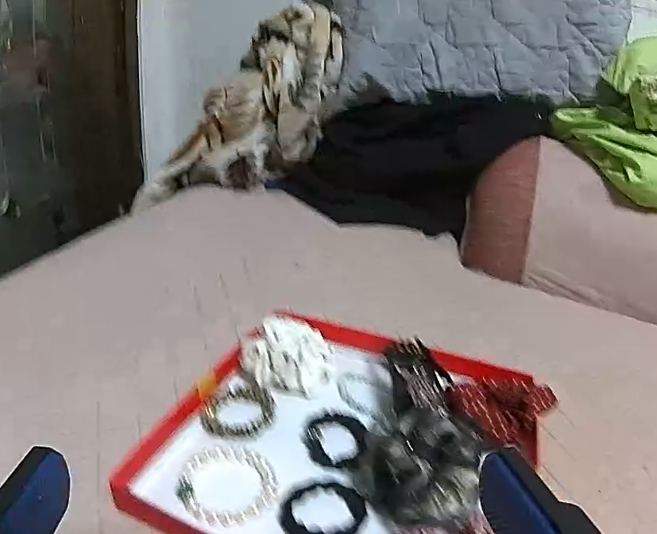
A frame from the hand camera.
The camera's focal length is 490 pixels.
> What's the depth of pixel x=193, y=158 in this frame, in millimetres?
889 millimetres
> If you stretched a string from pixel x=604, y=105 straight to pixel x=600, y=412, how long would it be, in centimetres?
55.4 centimetres
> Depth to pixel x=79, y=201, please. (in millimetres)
1060 millimetres
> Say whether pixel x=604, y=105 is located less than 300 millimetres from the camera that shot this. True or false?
False
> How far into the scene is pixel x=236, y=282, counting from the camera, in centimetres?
60.5 centimetres
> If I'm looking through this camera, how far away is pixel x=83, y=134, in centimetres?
103.6 centimetres
